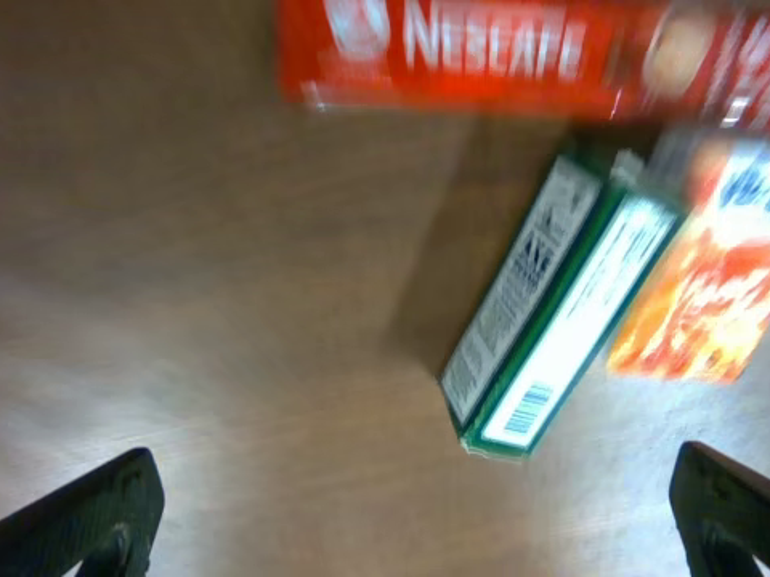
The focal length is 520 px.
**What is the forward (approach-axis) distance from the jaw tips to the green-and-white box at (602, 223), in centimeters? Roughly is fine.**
6 centimeters along the approach axis.

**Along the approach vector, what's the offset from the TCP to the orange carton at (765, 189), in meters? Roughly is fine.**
Around 0.07 meters forward.

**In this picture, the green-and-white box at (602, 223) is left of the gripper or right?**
The answer is right.

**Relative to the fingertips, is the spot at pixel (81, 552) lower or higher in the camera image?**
The spot at pixel (81, 552) is lower in the camera image.

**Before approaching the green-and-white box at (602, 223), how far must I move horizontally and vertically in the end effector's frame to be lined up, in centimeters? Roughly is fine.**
Go 5 centimeters right and 3 centimeters up.

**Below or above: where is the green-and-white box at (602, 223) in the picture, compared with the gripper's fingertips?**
The green-and-white box at (602, 223) appears above the gripper's fingertips in the picture.

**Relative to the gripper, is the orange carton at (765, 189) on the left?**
no

